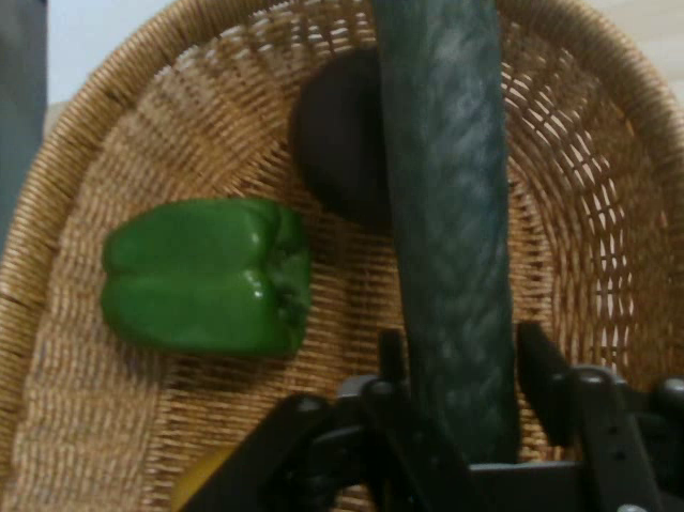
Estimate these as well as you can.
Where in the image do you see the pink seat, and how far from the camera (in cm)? pink seat not found
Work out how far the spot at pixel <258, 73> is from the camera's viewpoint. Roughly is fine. approx. 30 centimeters
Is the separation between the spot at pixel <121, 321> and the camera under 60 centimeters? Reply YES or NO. YES
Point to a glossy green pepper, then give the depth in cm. <210, 277>, 25 centimeters
